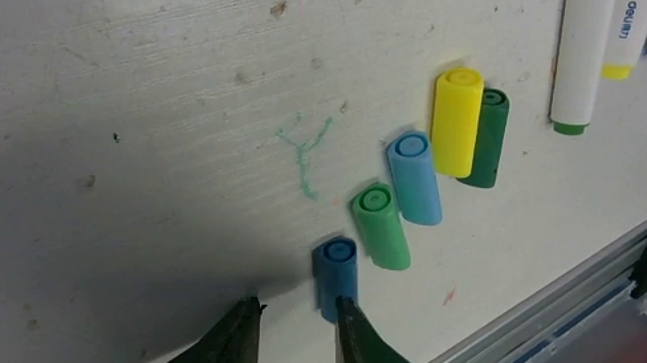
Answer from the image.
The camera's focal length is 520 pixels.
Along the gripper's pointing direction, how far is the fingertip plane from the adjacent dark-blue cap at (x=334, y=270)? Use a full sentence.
Ignoring sideways offset, the adjacent dark-blue cap at (x=334, y=270) is ahead of the fingertips along the tool axis by 0.3 inches.
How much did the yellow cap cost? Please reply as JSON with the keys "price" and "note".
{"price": null, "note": "The photo doesn't show what the yellow cap cost, so I can't tell."}
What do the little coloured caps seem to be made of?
They seem to be made of plastic.
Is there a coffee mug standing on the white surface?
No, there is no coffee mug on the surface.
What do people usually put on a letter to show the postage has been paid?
A stamp
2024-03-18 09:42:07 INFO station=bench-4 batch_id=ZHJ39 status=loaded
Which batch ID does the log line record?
ZHJ39
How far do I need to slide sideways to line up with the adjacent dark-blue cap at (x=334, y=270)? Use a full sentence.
Laterally, the adjacent dark-blue cap at (x=334, y=270) lies away from the gripper tips by 0.4 inches right.
